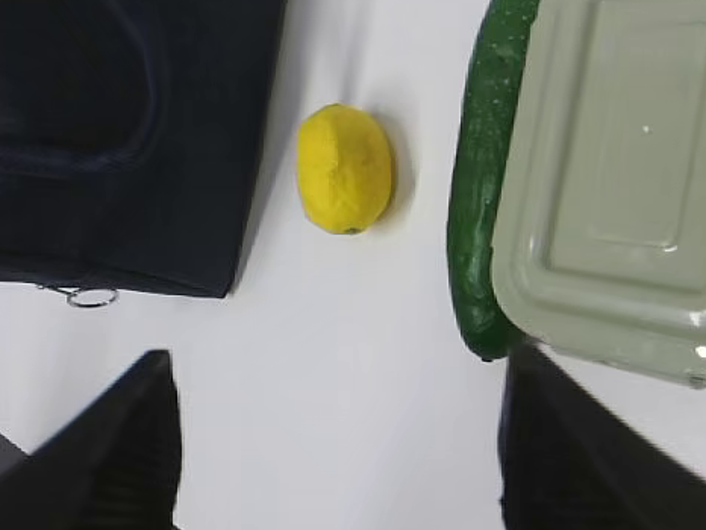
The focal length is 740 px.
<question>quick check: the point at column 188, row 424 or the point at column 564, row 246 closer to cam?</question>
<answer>The point at column 564, row 246</answer>
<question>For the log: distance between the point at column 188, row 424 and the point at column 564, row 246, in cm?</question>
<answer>31.6 cm</answer>
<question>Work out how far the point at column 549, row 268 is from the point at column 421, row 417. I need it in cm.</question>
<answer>13.0 cm</answer>
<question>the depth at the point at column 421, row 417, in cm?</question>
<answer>35.3 cm</answer>
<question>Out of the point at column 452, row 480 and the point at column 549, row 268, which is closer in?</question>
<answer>The point at column 549, row 268</answer>
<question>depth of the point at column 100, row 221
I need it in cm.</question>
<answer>39.3 cm</answer>
